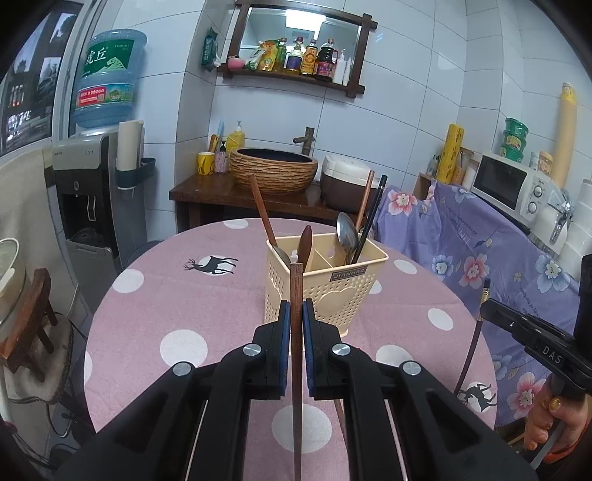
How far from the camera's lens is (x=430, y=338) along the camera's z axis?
0.35 m

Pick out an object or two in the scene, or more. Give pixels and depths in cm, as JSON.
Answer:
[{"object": "round worktop", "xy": [155, 307], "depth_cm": 31.2}, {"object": "brown wooden chopstick", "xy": [295, 355], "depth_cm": 11.7}]

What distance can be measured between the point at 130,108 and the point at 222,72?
53.8cm

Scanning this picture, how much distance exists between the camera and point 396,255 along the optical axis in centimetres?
62.4

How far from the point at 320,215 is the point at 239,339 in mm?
624

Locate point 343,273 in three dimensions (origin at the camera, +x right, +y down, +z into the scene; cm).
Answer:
(5.0, 2.7, 24.0)

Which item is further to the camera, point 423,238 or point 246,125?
point 246,125

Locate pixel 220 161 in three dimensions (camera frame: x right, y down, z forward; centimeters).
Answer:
(-37.6, -43.0, 101.6)

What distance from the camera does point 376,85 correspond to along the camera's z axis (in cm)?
96.4

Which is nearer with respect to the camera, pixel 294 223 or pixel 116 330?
pixel 116 330

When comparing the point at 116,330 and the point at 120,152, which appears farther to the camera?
the point at 120,152

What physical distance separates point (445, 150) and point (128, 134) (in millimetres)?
1459

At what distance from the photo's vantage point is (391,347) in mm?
330

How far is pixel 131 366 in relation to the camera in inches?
8.37

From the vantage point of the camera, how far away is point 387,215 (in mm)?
859

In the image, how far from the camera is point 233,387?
0.06 metres

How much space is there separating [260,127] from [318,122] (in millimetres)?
313

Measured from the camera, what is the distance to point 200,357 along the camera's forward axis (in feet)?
0.86
